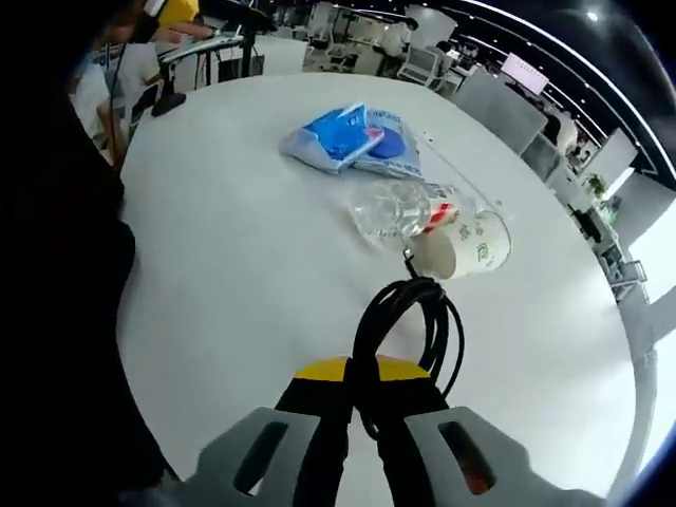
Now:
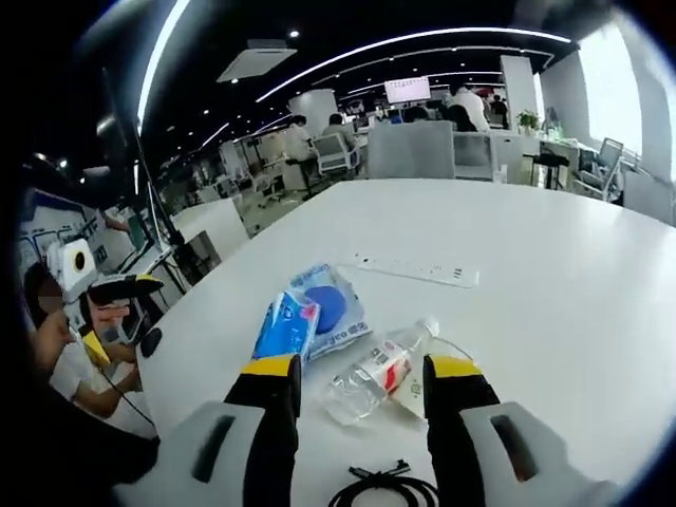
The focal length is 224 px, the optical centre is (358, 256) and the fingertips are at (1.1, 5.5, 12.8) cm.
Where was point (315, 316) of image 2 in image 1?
[377, 139]
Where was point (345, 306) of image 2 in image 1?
[404, 152]
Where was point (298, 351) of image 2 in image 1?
[346, 152]
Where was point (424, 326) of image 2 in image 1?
[474, 204]
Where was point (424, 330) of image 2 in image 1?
[473, 205]
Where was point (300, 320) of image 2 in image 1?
[360, 133]
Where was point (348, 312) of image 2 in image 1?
[404, 156]
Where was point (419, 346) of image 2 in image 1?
[468, 211]
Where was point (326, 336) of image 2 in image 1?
[379, 159]
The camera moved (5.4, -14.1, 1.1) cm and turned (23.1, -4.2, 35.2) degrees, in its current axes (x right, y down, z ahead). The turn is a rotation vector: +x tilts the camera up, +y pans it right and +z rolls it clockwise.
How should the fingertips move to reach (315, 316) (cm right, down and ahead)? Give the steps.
Match in image 1: (377, 139)
Lens distortion: too large to triangulate
Depth ≈ 35.1 cm
Right of the camera ≈ -7.1 cm
Down from the camera ≈ 9.7 cm
Offset = (right, down, depth) − fingertips = (-7.1, 9.7, 35.1) − (1.1, 5.5, 12.8) = (-8.2, 4.2, 22.3) cm
Between the fingers? no
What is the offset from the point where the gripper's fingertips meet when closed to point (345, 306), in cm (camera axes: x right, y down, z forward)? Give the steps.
Match in image 1: (404, 152)
Lens distortion: too large to triangulate
Depth ≈ 37.5 cm
Right of the camera = (x − centre x) × depth ÷ focal length = (345 − 358) × 37.5 ÷ 224 = -2.2 cm
Down from the camera = (y − centre y) × depth ÷ focal length = (306 − 256) × 37.5 ÷ 224 = 8.4 cm
Offset = (right, down, depth) − fingertips = (-2.2, 8.4, 37.5) − (1.1, 5.5, 12.8) = (-3.3, 2.9, 24.7) cm
Between the fingers? no
